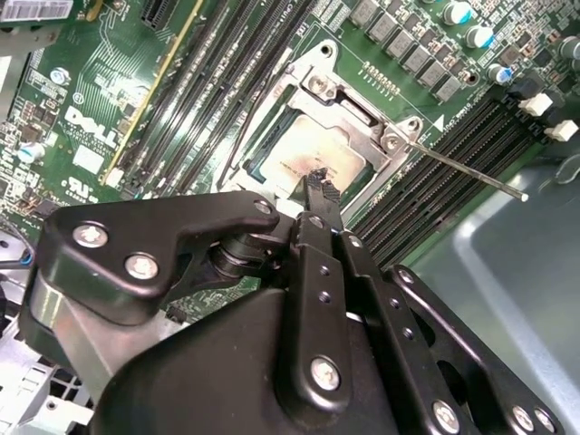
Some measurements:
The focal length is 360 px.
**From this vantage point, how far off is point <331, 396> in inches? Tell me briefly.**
Close to 2.4 inches.

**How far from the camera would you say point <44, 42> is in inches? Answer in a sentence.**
It's about 5.2 inches away.

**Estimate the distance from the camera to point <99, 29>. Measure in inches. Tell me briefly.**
Maybe 6.2 inches.

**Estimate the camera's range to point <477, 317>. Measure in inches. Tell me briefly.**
Maybe 6.5 inches.

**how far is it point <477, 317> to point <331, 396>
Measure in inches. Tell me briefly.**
Approximately 5.2 inches.

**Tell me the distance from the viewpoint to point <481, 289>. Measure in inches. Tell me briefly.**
6.8 inches or so.

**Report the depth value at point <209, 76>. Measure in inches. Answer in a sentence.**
The camera is 6.4 inches from point <209, 76>.

